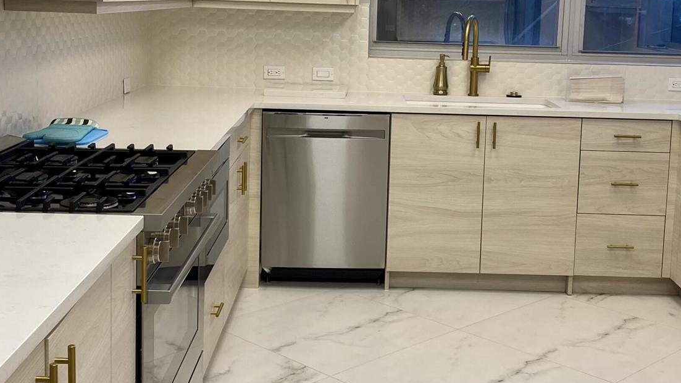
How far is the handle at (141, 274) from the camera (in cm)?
216.2
